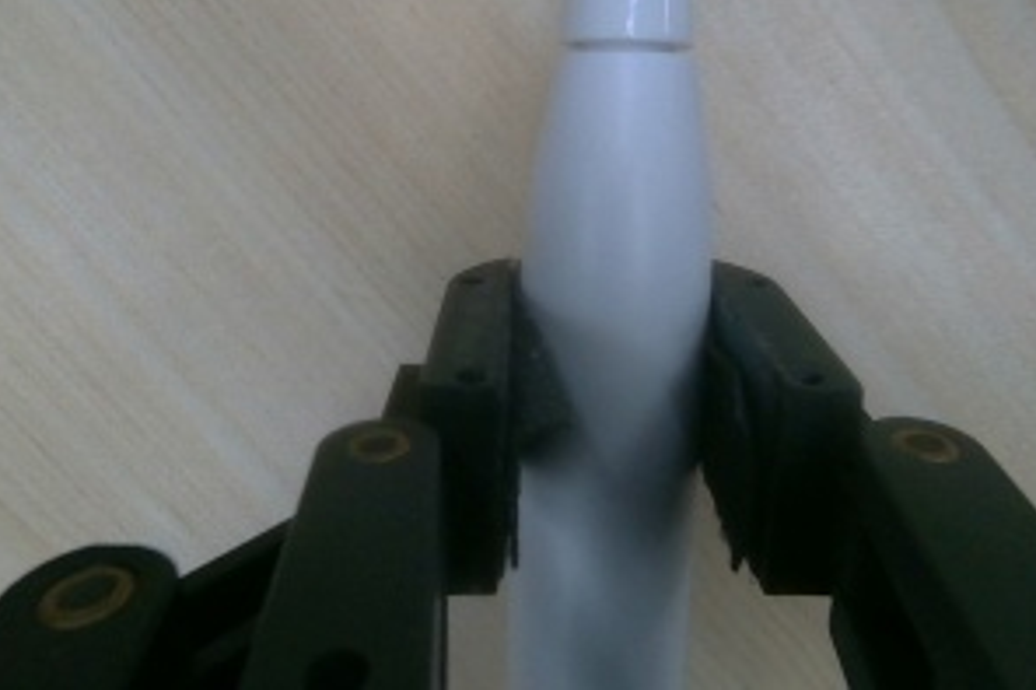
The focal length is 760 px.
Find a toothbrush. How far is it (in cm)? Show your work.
Location: (617, 201)
Edges: (522, 267), (708, 273)
Size in pixels = √((708 - 522)² + (273 - 267)²) = 186 px
Actual size ≈ 2.1 cm
Depth = focal length × actual size / size in pixels = 760 × 2.1 / 186 = 8.6 cm
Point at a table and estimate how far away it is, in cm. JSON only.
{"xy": [110, 113], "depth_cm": 12.2}
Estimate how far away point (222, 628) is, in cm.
6.4
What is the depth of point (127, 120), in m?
0.12
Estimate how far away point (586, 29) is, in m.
0.08
